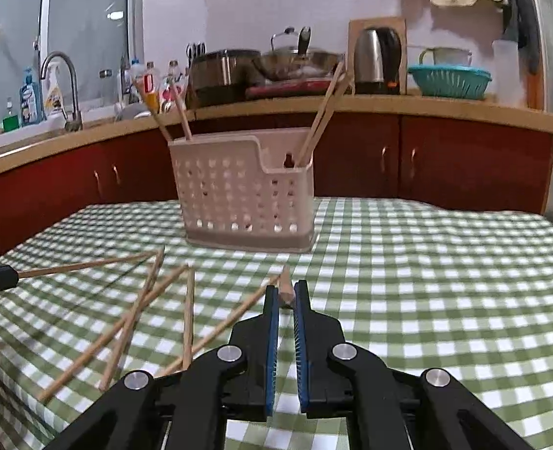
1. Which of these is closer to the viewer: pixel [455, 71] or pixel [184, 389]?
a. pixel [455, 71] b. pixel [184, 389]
b
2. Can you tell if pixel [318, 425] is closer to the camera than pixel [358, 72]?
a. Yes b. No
a
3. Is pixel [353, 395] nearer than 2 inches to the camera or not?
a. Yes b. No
b
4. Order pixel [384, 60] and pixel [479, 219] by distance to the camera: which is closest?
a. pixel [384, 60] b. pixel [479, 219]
b
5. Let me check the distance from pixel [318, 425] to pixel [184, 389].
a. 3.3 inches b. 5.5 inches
b
